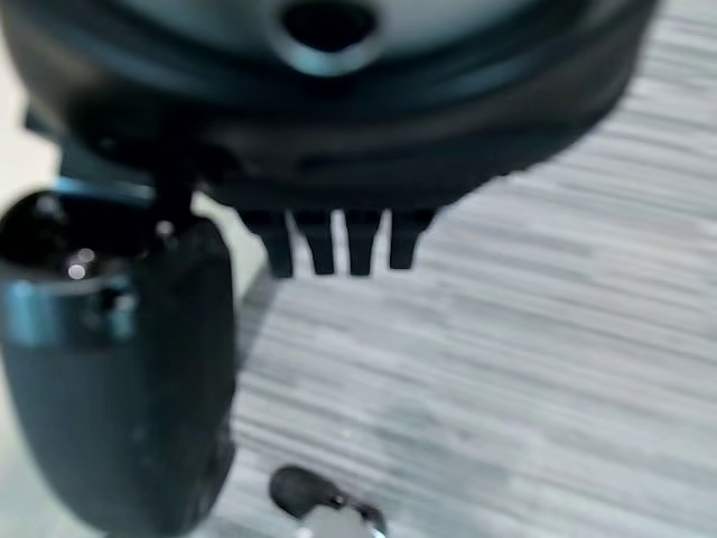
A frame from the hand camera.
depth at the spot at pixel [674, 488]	496 mm.
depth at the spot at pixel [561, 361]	594 mm.
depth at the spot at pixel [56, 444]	68 mm.
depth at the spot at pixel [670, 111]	851 mm.
